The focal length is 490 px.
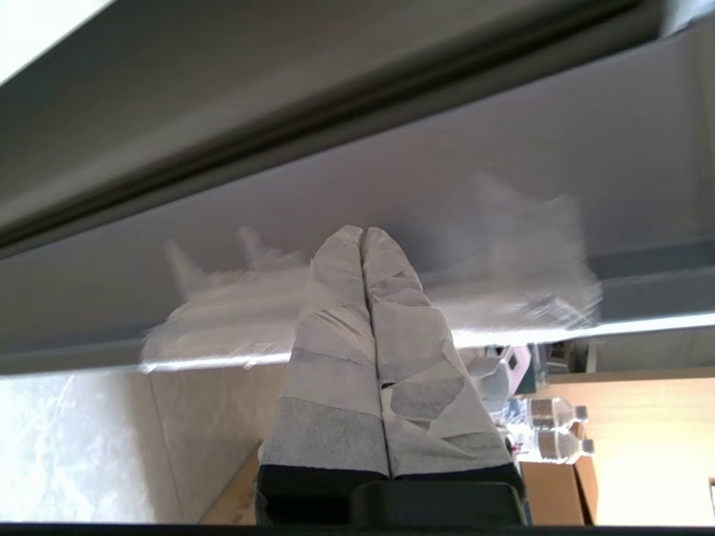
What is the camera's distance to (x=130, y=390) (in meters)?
1.216

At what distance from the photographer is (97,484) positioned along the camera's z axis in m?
1.093

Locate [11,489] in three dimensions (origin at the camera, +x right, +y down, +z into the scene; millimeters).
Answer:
(-716, 460, 933)

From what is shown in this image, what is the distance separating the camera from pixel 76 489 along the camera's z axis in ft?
3.434

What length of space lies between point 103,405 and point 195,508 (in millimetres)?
417

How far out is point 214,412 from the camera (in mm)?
1425

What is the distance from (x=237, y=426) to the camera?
1.465 metres

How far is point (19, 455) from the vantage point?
95.8 centimetres

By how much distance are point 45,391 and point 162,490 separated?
42.5 cm

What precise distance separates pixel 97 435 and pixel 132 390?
5.53 inches

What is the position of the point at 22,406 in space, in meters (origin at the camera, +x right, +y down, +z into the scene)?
(-0.724, 0.301, 0.980)

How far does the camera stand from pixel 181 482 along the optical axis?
1296 millimetres

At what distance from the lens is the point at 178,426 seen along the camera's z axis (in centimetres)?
132.5

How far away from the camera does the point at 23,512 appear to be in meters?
0.940

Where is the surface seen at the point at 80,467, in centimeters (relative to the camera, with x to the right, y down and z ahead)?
(-64.6, 46.4, 106.5)
